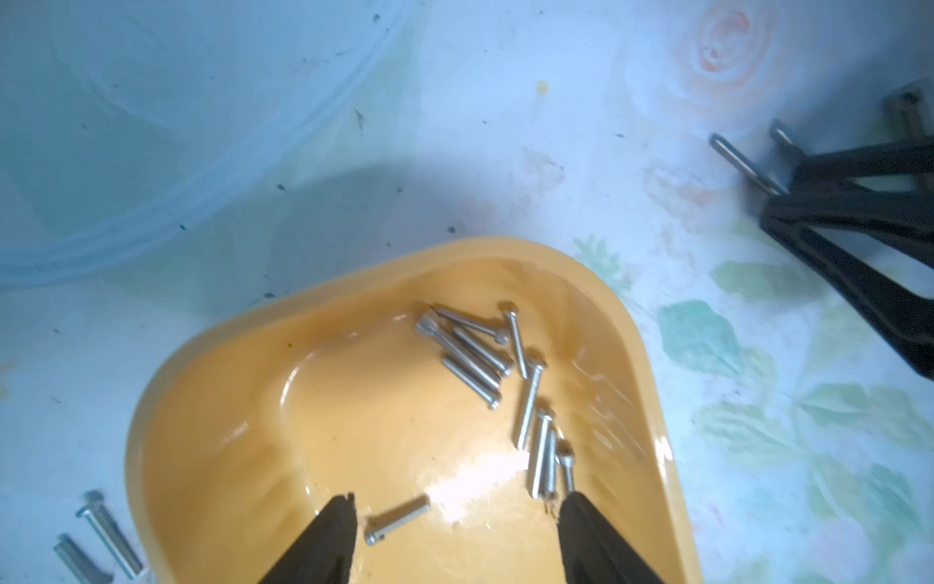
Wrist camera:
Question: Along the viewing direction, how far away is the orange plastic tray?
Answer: 15.6 cm

